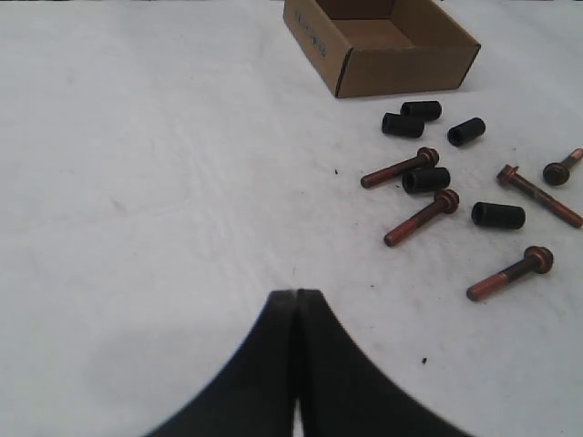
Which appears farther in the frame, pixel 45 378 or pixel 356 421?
pixel 45 378

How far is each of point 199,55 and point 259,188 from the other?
176mm

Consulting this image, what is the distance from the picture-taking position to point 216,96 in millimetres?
388

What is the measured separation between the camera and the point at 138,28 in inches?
17.32

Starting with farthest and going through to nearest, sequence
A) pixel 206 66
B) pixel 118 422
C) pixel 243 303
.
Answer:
pixel 206 66 > pixel 243 303 > pixel 118 422

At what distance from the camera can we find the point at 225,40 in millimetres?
454

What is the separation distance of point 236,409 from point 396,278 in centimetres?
23.6

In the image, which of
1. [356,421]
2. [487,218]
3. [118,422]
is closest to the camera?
[356,421]

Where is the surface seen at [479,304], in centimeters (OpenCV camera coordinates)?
(11.9, 6.7, 28.8)

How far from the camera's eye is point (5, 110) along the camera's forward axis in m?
0.33

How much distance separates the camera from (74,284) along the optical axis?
0.25m

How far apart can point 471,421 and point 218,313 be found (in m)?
0.14

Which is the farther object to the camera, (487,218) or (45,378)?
(487,218)

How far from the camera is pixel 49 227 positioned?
269 mm

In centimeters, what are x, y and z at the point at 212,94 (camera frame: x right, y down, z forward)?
(-6.9, -9.1, 38.9)

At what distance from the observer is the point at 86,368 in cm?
21.9

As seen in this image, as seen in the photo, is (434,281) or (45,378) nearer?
(45,378)

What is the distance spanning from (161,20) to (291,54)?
0.14 meters

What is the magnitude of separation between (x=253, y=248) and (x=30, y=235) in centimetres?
12.9

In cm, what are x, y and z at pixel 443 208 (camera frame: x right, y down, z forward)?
(11.1, 0.7, 33.3)

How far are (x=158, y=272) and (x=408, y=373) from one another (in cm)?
15.1

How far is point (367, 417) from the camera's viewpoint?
64 mm

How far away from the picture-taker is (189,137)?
34.5 centimetres
